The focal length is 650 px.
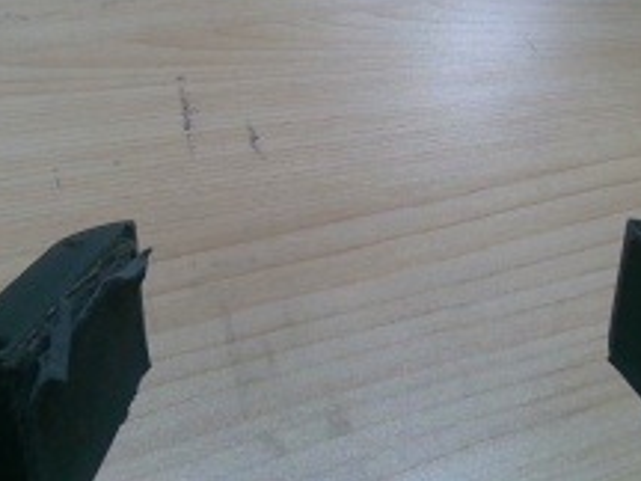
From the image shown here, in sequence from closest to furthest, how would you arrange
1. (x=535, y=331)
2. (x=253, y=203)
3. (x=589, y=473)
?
(x=589, y=473), (x=535, y=331), (x=253, y=203)

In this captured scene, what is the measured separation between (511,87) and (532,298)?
0.095 meters

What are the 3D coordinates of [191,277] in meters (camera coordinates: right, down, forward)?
(-0.036, 0.010, 0.180)

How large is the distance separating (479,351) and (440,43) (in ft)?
0.453

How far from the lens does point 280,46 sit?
250 millimetres

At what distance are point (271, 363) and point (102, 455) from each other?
85 millimetres

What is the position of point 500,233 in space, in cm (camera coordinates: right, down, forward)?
(5.5, -0.2, 19.7)

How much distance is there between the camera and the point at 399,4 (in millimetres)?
272

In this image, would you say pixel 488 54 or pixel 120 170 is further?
pixel 488 54

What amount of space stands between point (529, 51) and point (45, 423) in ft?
0.784

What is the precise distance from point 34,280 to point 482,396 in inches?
4.69

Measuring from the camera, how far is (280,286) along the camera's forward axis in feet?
0.591

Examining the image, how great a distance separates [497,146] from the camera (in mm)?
221

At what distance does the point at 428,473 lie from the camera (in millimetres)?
150

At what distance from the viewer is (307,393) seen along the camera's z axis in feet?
0.529

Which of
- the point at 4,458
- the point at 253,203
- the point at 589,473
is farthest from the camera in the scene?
the point at 253,203

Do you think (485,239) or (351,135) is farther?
(351,135)

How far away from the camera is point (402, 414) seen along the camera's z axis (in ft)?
0.522

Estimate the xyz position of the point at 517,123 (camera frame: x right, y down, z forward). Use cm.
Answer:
(7.0, -4.2, 22.9)

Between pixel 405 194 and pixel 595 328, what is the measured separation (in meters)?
0.068

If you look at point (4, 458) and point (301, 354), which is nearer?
point (4, 458)

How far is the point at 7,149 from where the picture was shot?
0.207 meters

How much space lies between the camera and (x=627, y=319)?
97 mm
